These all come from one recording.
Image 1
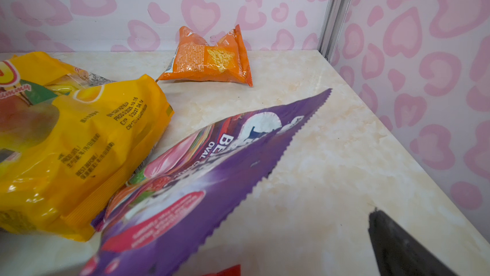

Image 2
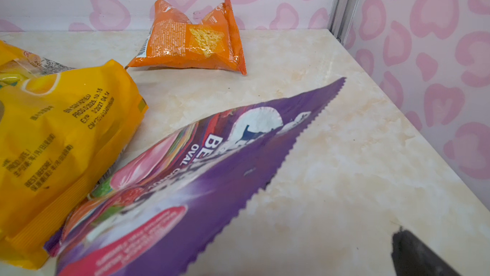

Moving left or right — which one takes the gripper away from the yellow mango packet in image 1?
Right.
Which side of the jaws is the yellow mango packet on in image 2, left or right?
Left.
